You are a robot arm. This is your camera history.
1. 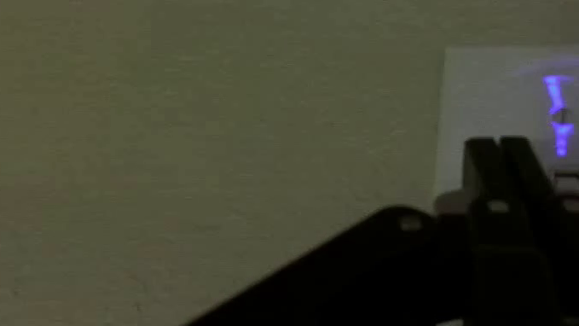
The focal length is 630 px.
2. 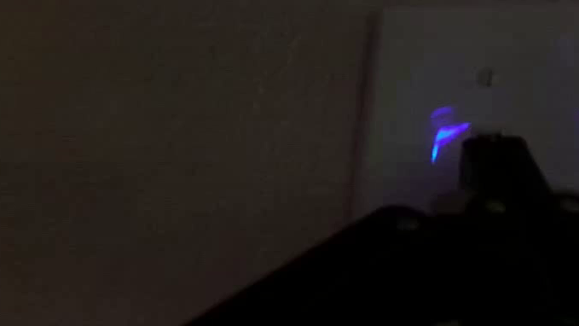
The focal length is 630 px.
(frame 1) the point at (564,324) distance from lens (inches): 3.4
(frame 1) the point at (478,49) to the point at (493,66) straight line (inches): 0.4
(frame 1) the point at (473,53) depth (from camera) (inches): 8.7
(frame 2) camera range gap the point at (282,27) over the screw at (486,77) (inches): 1.4
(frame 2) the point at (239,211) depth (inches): 8.0
